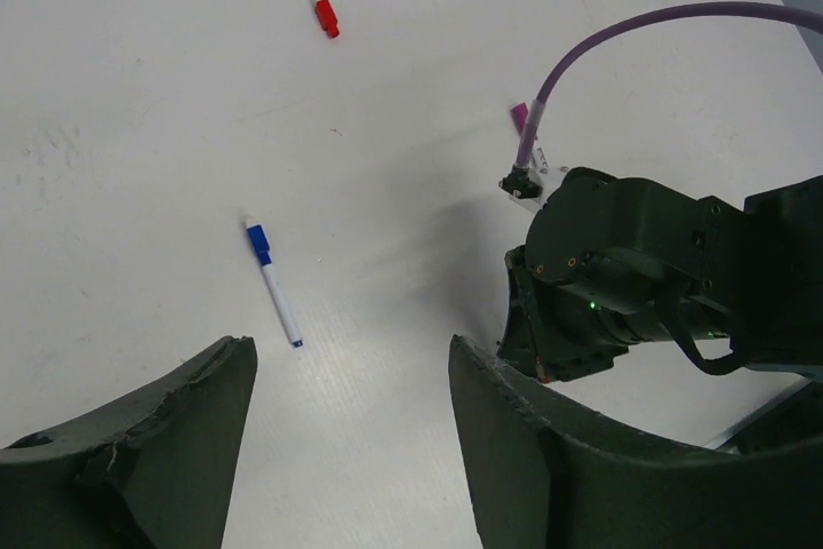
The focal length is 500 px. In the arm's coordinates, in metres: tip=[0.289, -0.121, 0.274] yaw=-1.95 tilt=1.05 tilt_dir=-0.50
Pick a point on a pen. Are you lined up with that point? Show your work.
Pen: at (255, 229)
Spot straight below the gripper: (288, 353)
Error right in the picture ≈ -0.030 m
Error up in the picture ≈ 0.099 m
Picture right, in the arm's axes = (cos(yaw), sin(yaw)) = (cos(-1.95), sin(-1.95)) = (-0.370, -0.929)
Picture up, in the arm's axes = (-sin(yaw), cos(yaw)) = (0.929, -0.370)
Move = error right × picture right + error up × picture up = -0.030 × (-0.370, -0.929) + 0.099 × (0.929, -0.370) = (0.103, -0.009) m
New position = tip + move = (0.289, -0.121) + (0.103, -0.009) = (0.392, -0.130) m
Distance to move = √(0.103² + (-0.009)²) = 0.103 m
Lined up (within 0.02 m)? 0.103 ≥ 0.02, so no
